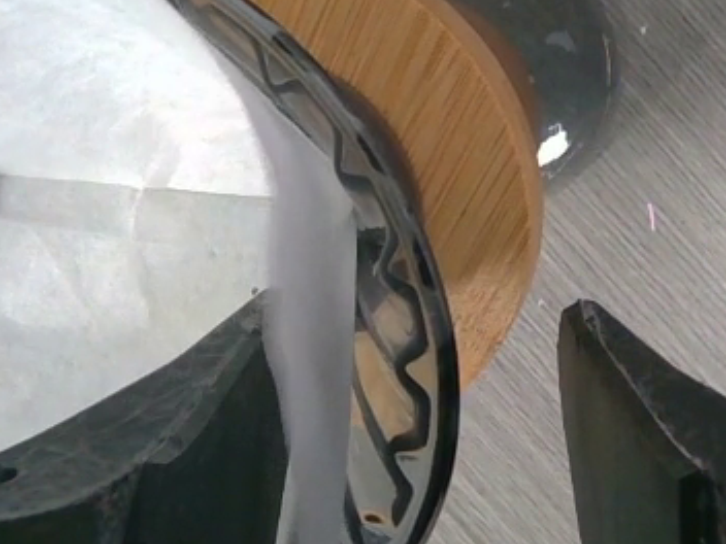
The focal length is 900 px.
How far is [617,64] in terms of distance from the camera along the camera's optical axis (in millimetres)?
275

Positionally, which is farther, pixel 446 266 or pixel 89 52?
pixel 446 266

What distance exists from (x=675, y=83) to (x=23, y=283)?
8.07 inches

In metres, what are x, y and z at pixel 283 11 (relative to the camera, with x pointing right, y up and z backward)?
(-0.014, 0.047, -0.158)

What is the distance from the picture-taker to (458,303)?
0.168 meters

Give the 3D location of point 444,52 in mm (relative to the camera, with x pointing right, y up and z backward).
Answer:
(14, 38, -150)

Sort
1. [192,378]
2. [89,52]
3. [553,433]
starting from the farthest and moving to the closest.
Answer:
[553,433], [89,52], [192,378]

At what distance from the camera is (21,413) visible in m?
0.148

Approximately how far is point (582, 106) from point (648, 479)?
8.54 inches

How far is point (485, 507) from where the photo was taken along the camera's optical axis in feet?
1.187

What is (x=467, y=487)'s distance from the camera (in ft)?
1.186

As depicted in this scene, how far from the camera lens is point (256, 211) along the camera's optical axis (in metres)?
0.133

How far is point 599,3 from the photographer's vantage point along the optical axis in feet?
0.886

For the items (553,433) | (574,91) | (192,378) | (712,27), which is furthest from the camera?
(553,433)

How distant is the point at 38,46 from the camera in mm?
129

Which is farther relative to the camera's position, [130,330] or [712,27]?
[712,27]

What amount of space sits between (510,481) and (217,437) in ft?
0.895

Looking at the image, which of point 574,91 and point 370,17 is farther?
point 574,91

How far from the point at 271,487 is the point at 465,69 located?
0.244 feet

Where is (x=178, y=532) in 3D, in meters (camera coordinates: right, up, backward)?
(-0.016, -0.024, -0.085)

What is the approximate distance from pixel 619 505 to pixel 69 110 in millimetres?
94

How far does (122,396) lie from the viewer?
10.2 centimetres

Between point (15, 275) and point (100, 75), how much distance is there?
1.44 inches
